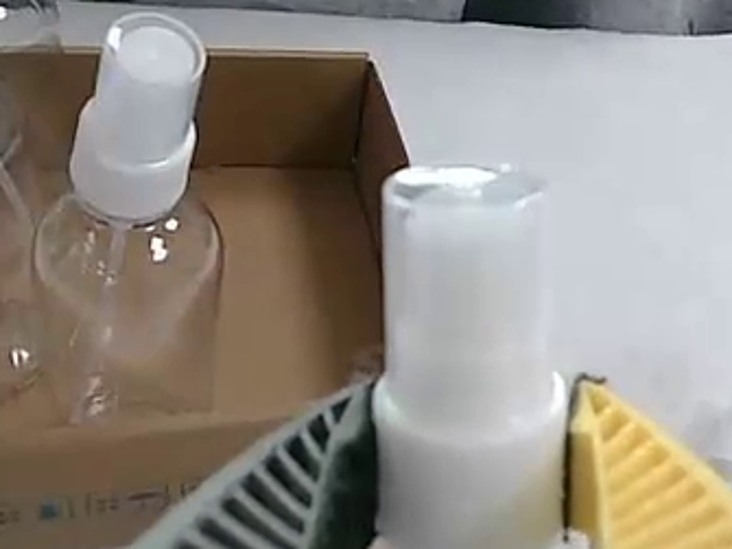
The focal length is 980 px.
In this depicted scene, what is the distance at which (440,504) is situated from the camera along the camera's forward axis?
115 mm

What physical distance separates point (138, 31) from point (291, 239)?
0.176 metres

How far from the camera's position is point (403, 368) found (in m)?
0.113

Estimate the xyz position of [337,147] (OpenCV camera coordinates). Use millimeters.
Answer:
(-11, -48, 378)

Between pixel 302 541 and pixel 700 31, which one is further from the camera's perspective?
pixel 700 31

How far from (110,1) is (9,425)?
22.4 cm

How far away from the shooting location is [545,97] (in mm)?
439

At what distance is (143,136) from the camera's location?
7.66 inches

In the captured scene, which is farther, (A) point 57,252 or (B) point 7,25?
(B) point 7,25

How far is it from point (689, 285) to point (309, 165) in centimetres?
15.4

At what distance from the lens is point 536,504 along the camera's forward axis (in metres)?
0.116

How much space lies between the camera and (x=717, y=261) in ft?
1.247

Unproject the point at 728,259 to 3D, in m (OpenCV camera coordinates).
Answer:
(0.145, -0.006, 0.382)

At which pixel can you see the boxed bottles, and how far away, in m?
[127,259], 0.223 m

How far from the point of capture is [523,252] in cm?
10.5

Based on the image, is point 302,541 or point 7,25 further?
point 7,25

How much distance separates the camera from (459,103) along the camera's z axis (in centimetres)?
42.8

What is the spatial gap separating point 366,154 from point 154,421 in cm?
15.6
